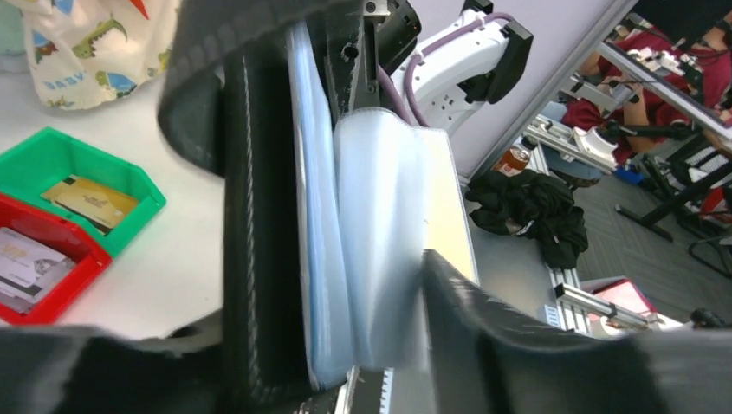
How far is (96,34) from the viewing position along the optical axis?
1.840 feet

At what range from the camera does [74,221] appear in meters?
0.465

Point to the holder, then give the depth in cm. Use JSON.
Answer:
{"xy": [323, 216], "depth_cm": 10.4}

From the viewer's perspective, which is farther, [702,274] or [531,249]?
[702,274]

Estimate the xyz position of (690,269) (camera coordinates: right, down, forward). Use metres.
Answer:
(2.593, 0.502, 2.915)

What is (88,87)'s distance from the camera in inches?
23.43

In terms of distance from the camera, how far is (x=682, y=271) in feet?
9.317

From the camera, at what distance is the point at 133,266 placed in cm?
53.2

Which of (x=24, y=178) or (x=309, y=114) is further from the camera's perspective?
(x=24, y=178)

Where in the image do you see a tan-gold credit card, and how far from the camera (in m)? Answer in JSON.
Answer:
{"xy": [89, 200], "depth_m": 0.553}

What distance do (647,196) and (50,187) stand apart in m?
4.361

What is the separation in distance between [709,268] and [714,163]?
115.4 centimetres

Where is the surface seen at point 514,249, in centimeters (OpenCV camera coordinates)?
(35.4, 10.0, 88.6)

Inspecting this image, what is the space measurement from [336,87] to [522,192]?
2.709 ft

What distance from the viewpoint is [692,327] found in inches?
29.50

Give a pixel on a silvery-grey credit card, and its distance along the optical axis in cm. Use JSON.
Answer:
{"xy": [24, 258], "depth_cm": 46.6}

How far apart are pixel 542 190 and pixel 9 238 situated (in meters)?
0.993

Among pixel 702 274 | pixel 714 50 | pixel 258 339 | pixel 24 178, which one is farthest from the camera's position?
pixel 702 274

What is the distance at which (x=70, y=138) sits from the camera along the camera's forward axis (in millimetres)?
541

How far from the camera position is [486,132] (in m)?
0.899
